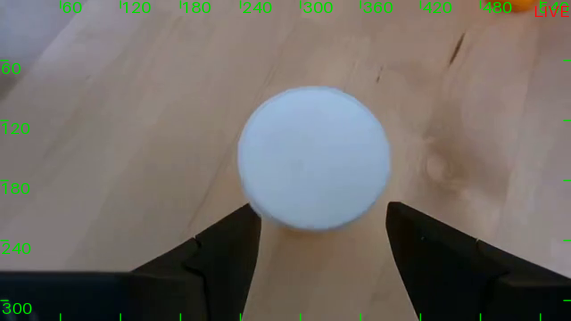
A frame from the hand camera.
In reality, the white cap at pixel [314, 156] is 4.5 cm wide.
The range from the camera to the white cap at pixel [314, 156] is 8.4 cm.
